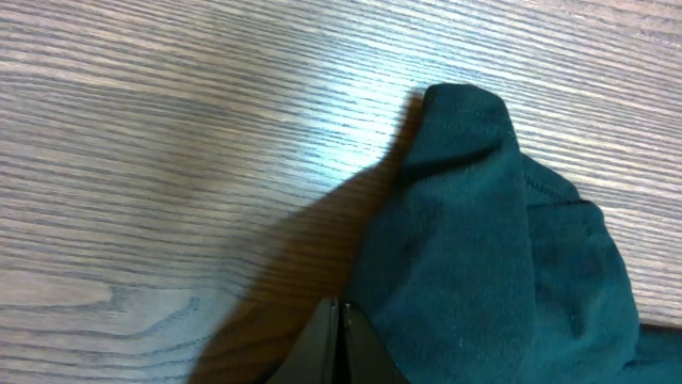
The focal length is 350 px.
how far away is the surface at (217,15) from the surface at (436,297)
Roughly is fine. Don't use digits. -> Sixteen centimetres
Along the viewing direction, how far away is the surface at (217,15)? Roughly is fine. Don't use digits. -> Fifteen centimetres
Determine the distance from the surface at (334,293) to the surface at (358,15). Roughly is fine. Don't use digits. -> Thirteen centimetres
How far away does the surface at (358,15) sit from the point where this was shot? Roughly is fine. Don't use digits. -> Sixteen centimetres
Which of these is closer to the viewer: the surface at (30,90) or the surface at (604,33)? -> The surface at (30,90)
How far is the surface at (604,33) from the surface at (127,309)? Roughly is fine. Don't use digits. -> Twenty-seven centimetres
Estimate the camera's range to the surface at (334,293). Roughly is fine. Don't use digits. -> Seventeen centimetres
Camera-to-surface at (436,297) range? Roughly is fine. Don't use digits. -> Fifteen centimetres
